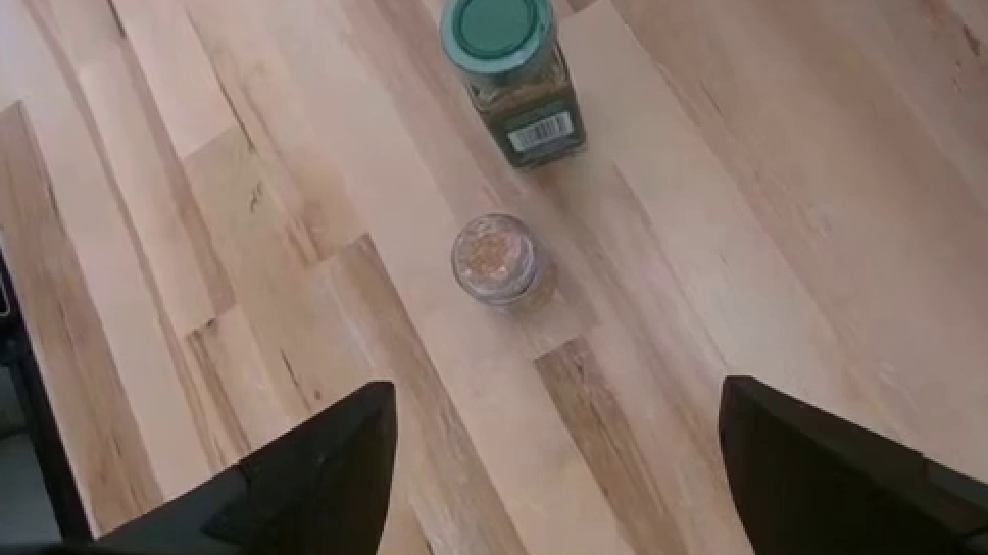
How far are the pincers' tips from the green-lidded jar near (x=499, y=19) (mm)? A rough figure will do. Around 193 mm
